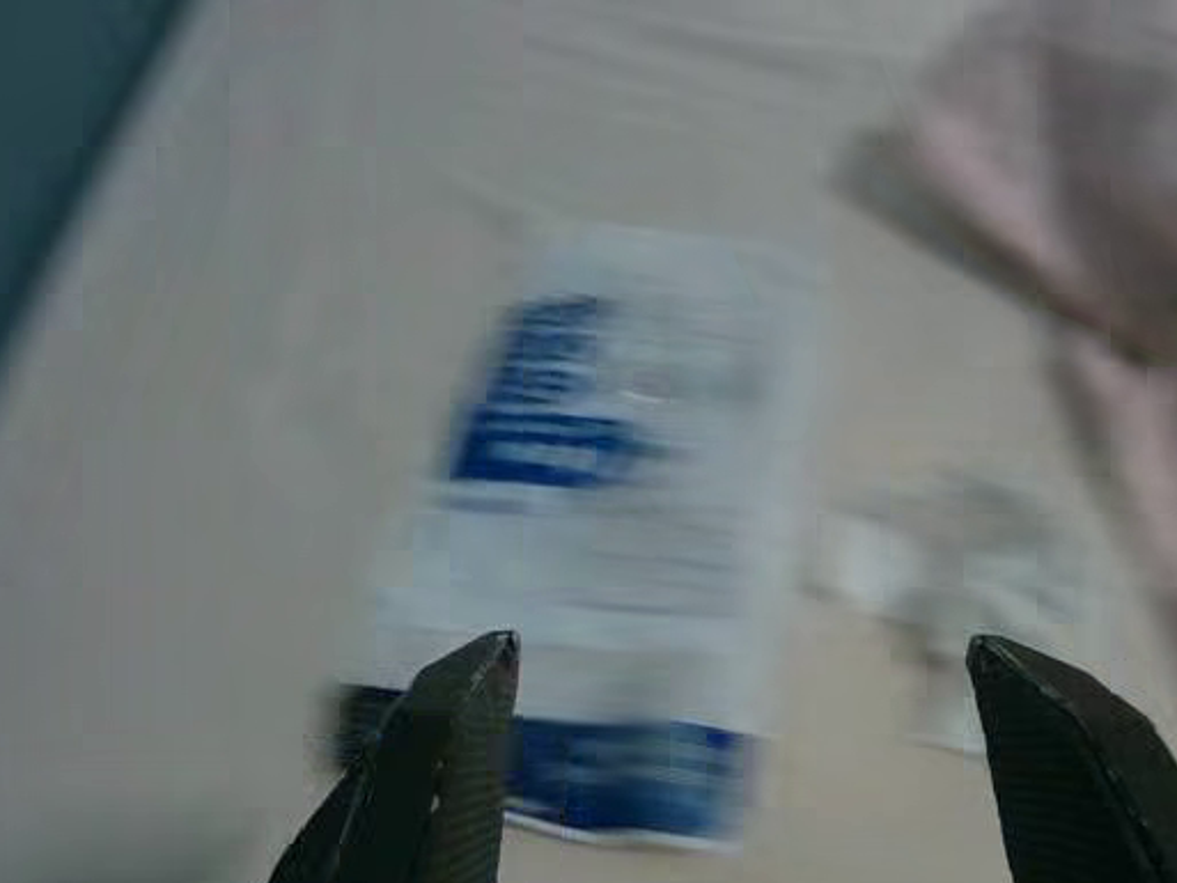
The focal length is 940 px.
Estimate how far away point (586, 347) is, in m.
0.468
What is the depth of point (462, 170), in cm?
57.5
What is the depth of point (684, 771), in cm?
33.5
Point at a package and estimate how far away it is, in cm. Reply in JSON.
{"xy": [606, 517], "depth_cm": 41.1}
